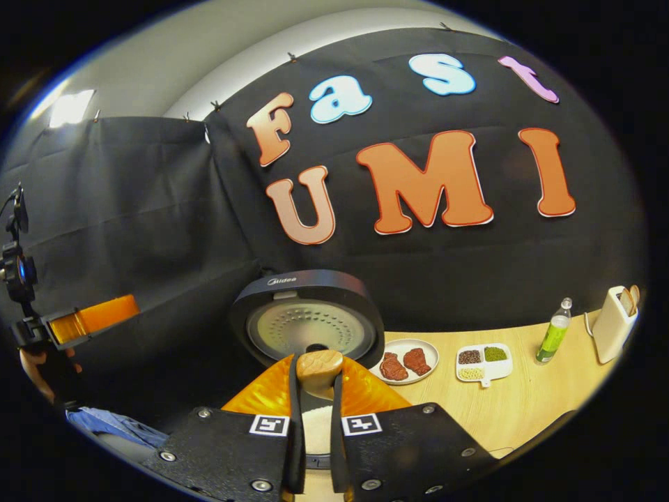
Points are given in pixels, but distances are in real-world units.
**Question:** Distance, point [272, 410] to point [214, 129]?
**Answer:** 135.2cm

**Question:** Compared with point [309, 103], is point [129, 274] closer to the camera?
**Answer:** yes

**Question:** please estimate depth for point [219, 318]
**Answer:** 80.9cm

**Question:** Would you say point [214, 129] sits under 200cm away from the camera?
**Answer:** yes

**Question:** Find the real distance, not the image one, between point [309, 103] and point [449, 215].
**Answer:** 66.2cm

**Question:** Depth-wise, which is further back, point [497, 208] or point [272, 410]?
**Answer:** point [497, 208]

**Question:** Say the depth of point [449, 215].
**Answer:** 57.4cm

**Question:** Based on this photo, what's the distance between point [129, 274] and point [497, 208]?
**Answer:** 119.8cm

